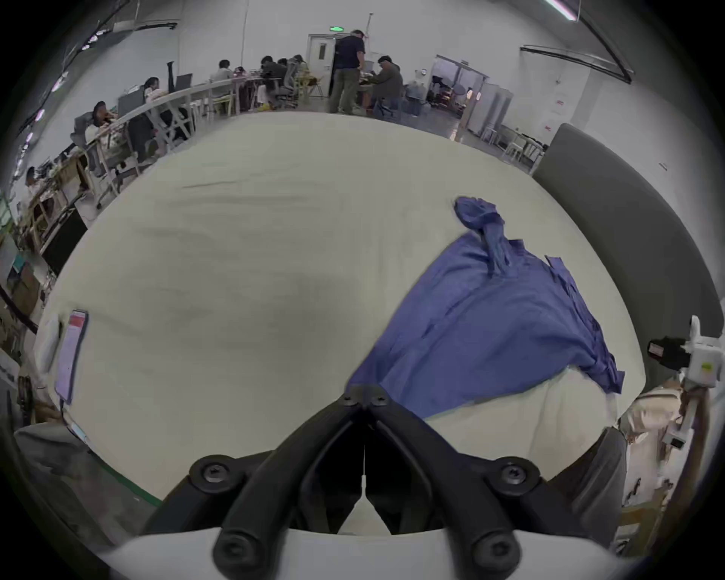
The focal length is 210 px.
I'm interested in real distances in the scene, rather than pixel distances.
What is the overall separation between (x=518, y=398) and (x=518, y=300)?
165 mm

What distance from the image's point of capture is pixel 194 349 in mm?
192

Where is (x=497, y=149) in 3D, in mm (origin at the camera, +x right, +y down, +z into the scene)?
(3619, -3819, 4238)

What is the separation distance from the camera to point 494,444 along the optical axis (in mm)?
183

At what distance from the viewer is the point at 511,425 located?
197 millimetres

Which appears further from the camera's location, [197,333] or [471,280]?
[471,280]

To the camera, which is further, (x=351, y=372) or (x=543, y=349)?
(x=543, y=349)

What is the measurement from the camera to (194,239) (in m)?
0.279

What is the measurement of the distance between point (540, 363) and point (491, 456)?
0.169 meters

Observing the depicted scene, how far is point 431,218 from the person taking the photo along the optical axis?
1.332 feet

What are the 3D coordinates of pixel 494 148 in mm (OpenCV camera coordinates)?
(3446, -3719, 4142)

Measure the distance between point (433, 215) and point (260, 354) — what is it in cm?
39.7

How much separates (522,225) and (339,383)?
0.640m

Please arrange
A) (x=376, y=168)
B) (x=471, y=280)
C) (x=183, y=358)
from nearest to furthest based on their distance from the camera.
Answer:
(x=183, y=358), (x=471, y=280), (x=376, y=168)

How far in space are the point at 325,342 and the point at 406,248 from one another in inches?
7.88

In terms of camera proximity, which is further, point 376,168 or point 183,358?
point 376,168

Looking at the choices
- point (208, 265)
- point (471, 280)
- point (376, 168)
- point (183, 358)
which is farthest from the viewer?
point (376, 168)

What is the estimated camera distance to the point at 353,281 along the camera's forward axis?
283mm

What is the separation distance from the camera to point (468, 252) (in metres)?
0.351

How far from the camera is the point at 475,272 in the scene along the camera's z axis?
33.0cm

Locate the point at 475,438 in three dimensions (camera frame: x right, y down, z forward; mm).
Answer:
(130, 171, 187)

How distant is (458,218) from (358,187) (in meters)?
0.230

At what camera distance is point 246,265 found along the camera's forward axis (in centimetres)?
26.9
